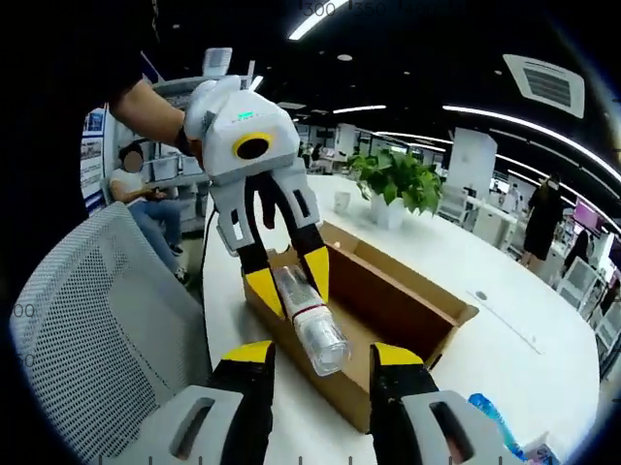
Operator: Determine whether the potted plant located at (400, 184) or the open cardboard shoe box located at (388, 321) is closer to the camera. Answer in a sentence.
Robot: Out of the potted plant located at (400, 184) and the open cardboard shoe box located at (388, 321), closest to the camera is the open cardboard shoe box.
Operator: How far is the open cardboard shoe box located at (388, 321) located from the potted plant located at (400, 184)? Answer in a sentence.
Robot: The open cardboard shoe box located at (388, 321) and the potted plant located at (400, 184) are 495 mm apart.
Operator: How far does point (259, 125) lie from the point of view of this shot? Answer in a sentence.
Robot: The camera sees point (259, 125) at a depth of 109 mm.
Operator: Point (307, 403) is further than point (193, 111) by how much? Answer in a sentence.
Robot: Relative to point (193, 111), point (307, 403) is further back by 97 mm.
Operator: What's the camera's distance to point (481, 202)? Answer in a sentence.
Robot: The estimated depth of point (481, 202) from the camera is 2479 mm.
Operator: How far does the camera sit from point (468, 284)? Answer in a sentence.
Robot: The distance from the camera to point (468, 284) comes out to 464 mm.
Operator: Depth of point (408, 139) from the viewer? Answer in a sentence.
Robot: The distance from the camera to point (408, 139) comes out to 5214 mm.
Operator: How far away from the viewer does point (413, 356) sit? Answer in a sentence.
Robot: In this image, the depth of point (413, 356) is roughly 81 mm.
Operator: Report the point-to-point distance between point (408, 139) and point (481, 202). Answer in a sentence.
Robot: Measured in 3D, the distance from point (408, 139) to point (481, 202) is 3767 mm.
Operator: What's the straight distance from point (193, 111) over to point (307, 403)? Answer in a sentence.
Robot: The distance of point (193, 111) from point (307, 403) is about 308 mm.
